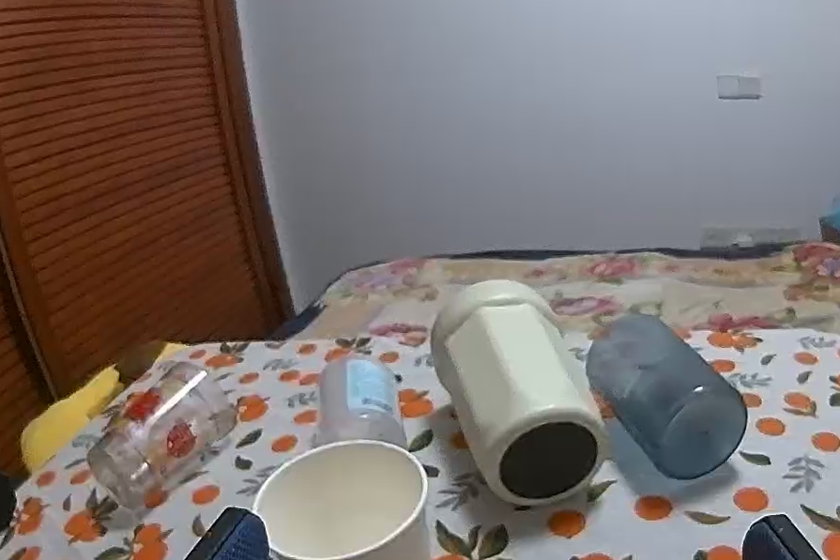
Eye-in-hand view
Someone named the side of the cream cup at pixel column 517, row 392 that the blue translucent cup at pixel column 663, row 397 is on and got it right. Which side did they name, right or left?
right
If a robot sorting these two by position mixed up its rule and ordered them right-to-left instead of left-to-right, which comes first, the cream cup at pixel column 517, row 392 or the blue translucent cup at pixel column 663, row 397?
the blue translucent cup
